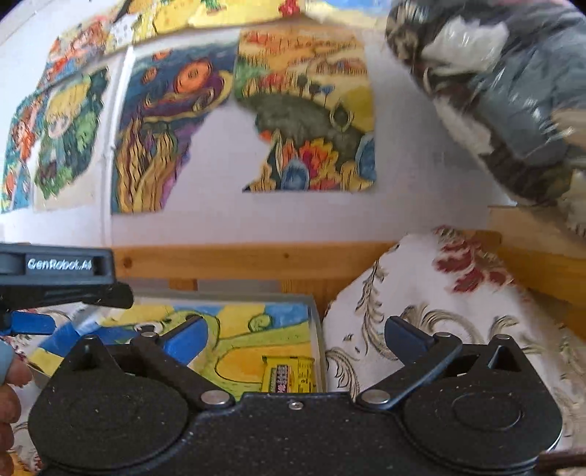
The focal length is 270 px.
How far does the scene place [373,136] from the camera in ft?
1.542

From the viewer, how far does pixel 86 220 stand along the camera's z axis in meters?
0.478

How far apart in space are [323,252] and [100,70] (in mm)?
703

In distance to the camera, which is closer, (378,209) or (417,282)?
(417,282)

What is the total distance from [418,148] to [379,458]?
1.788ft

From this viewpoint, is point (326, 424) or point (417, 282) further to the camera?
point (417, 282)

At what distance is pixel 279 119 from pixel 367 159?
0.178m

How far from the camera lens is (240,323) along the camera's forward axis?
39.3 cm

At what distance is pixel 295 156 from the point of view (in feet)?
1.562

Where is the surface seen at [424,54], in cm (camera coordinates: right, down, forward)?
(16.9, -26.3, 26.3)

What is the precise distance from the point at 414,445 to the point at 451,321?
0.195 m

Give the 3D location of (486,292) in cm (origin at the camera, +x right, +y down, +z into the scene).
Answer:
(17.1, 3.6, 20.3)

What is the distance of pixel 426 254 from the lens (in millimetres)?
294

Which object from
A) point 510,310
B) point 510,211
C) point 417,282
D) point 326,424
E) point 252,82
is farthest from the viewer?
point 252,82

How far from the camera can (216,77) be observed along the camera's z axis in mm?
451

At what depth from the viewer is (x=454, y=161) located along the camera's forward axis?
1.553 ft

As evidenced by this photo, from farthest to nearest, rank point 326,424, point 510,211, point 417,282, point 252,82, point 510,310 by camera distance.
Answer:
1. point 252,82
2. point 510,211
3. point 417,282
4. point 510,310
5. point 326,424

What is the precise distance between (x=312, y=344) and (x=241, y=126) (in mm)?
395

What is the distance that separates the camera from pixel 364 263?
42.3 cm

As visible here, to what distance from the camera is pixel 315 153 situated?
475 mm

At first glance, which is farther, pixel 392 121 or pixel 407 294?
pixel 392 121

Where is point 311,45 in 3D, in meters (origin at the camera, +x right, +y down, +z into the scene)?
(0.030, -0.427, 0.445)

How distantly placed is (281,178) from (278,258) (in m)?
0.152
